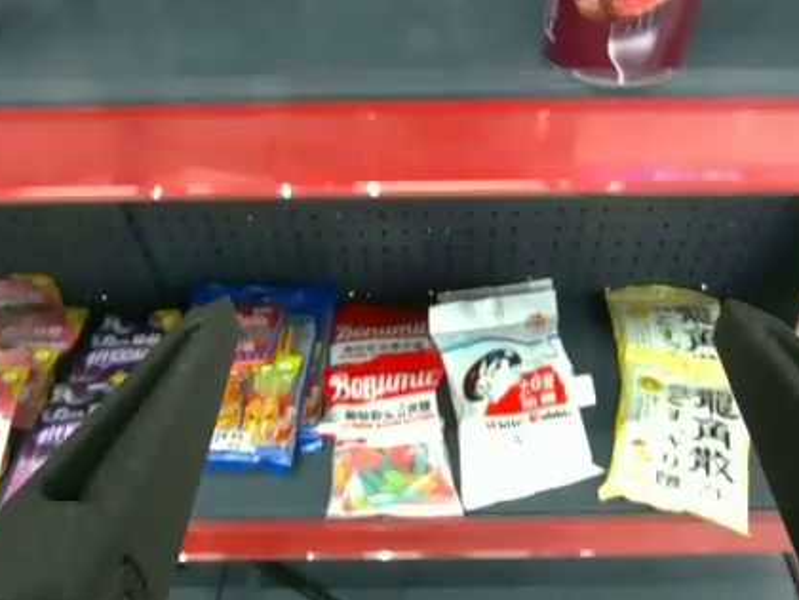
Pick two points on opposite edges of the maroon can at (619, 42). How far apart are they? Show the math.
Real size: about 6.0 cm
Edge pixels: (545, 42), (687, 42)
Apparent size = 687 - 545 = 142 px
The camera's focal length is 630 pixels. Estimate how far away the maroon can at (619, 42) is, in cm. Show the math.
Depth = focal length * real size / apparent size = 630 * 6.0 / 142 = 26.6 cm
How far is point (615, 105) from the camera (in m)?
0.270
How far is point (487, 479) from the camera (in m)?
0.598
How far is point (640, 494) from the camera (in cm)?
57.8
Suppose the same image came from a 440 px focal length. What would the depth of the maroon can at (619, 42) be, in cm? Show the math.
Depth = focal length * real size / apparent size = 440 * 6.0 / 142 = 18.6 cm
